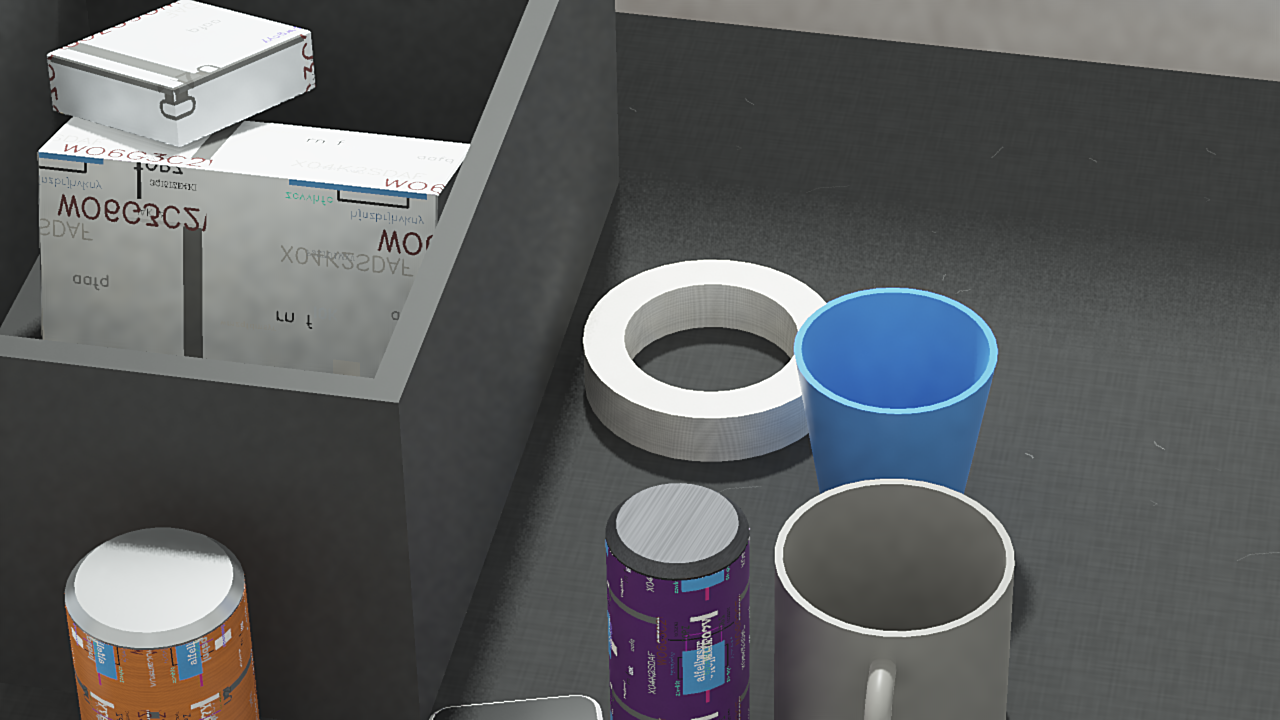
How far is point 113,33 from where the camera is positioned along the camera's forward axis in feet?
5.759

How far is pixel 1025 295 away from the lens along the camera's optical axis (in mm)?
1790

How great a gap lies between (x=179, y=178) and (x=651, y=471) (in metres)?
0.235

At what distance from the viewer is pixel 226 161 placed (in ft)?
5.561

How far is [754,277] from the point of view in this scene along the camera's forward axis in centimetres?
176.4

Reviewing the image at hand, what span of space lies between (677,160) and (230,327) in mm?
265

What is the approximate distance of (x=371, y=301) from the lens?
5.557 feet

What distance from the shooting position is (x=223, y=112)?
1716mm

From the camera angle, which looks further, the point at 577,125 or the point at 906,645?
the point at 577,125

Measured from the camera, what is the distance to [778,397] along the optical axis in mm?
1698

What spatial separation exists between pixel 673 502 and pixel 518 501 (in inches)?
8.59

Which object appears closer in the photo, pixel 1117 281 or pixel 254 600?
pixel 254 600

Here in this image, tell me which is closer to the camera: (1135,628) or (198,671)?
(198,671)

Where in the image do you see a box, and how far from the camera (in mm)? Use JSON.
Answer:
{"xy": [181, 72], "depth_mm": 1706}

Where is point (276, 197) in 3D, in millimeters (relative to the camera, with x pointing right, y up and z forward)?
(-153, 68, 1684)

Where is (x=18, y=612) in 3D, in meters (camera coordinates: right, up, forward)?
(-0.245, -0.100, 1.575)

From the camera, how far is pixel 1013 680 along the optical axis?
1.593 m

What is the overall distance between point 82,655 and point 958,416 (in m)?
0.374
